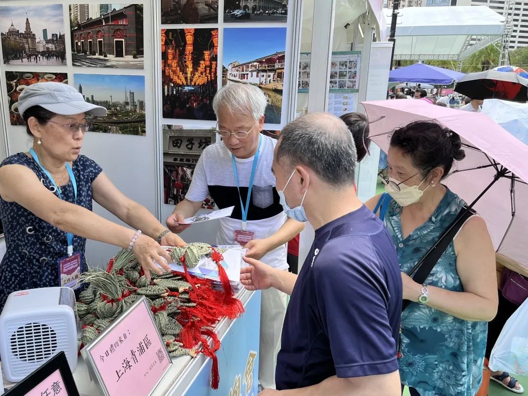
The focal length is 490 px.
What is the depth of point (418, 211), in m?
1.476
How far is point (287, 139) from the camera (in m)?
1.117
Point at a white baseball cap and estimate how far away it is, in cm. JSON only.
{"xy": [57, 99], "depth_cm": 150.3}
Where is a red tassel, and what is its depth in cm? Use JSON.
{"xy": [212, 356], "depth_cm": 128.3}
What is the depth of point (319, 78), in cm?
222.5
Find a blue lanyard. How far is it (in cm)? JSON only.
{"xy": [60, 196], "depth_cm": 153.9}
